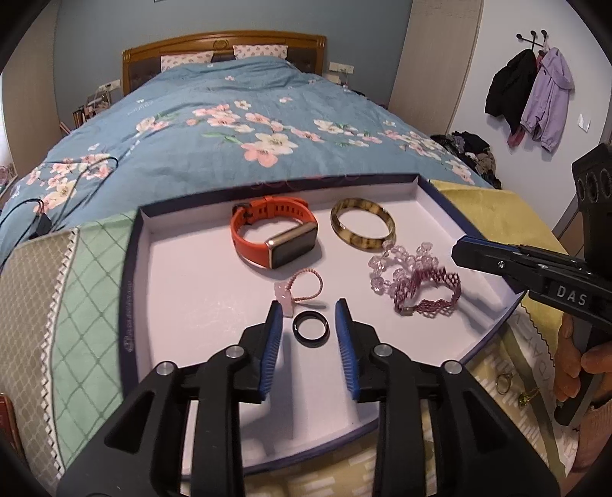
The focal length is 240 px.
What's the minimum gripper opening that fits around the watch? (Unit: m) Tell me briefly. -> Roughly 0.062 m.
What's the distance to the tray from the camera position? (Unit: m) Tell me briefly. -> Estimated at 0.142 m.
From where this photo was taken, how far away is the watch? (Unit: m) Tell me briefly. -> Around 0.157 m.
